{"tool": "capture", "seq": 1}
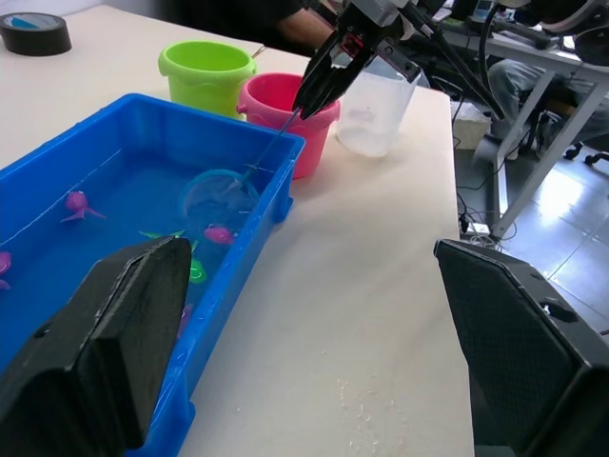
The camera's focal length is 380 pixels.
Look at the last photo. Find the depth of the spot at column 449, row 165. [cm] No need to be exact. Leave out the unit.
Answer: 49
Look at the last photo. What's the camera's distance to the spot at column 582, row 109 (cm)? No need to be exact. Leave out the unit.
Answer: 105
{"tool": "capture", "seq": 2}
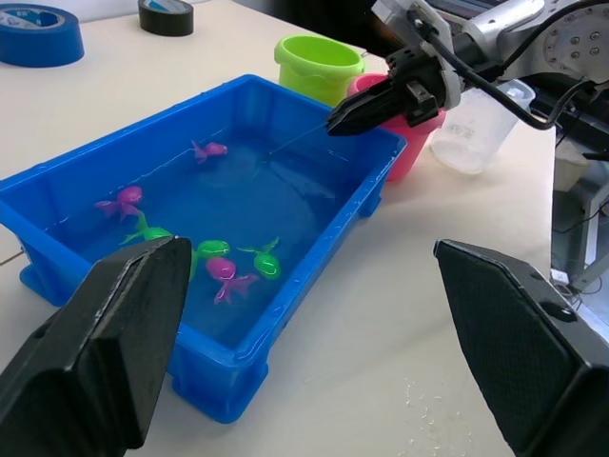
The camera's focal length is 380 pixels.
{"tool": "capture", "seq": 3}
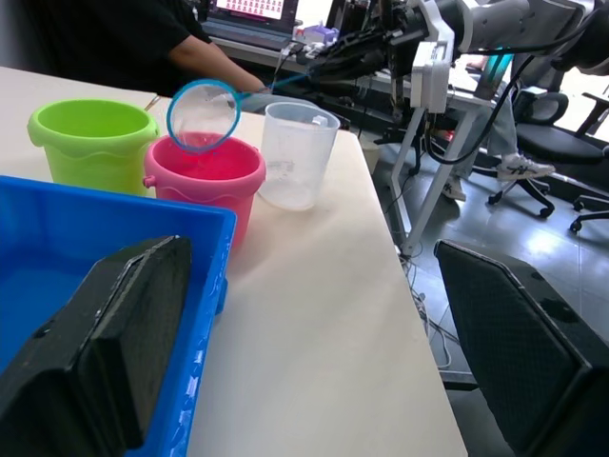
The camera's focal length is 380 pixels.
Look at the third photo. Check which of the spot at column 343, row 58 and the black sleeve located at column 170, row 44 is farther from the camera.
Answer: black sleeve located at column 170, row 44
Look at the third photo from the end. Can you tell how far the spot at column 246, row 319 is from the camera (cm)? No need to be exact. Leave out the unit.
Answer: 27
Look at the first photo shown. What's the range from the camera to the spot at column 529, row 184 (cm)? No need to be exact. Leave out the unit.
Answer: 128
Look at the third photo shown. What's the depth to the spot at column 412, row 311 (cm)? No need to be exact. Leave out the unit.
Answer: 34
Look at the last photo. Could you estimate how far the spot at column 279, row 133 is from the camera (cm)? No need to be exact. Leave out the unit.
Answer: 40
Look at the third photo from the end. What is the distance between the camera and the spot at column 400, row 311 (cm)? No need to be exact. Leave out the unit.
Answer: 30
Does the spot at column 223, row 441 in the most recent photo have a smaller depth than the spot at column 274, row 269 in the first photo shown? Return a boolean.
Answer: True
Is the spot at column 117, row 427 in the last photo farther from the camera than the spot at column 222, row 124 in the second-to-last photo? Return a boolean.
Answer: False
